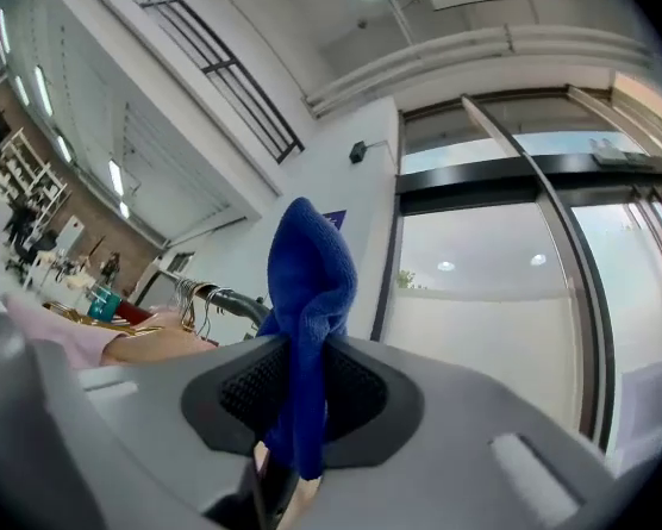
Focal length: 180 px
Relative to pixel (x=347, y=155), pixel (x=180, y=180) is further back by 428 millimeters.
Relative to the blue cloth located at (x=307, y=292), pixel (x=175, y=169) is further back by 1449 millimeters.
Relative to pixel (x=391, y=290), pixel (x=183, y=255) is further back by 2208 millimeters.
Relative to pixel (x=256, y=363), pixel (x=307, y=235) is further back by 27 millimeters.
